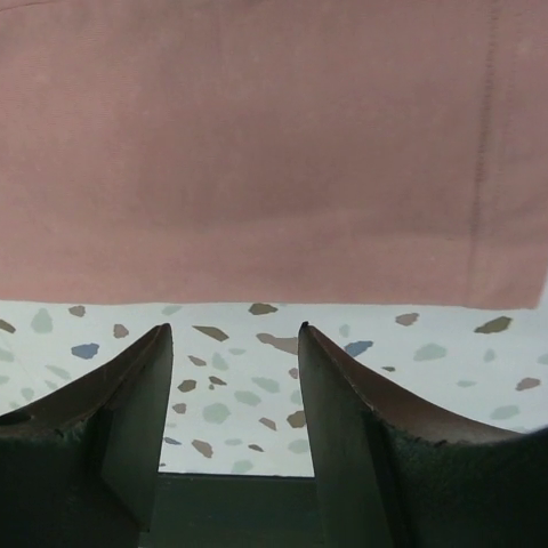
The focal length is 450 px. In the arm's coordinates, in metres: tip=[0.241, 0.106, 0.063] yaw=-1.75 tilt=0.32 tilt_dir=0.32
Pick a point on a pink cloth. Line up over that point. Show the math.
Pink cloth: pixel (67, 151)
Going straight down, the gripper lands at: (255, 250)
Offset right in the picture ≈ -0.076 m
Offset up in the picture ≈ 0.040 m
Picture right, in the arm's axes = (cos(yaw), sin(yaw)) = (cos(-1.75), sin(-1.75)) = (-0.178, -0.984)
Picture up, in the arm's axes = (-sin(yaw), cos(yaw)) = (0.984, -0.178)
Move = offset right × picture right + offset up × picture up = -0.076 × (-0.178, -0.984) + 0.040 × (0.984, -0.178) = (0.053, 0.068) m
Goal = tip + move = (0.241, 0.106) + (0.053, 0.068) = (0.294, 0.174) m
Distance to move = √(0.053² + 0.068²) = 0.086 m
Lined up already (within 0.02 m)? 0.086 ≥ 0.02, so no
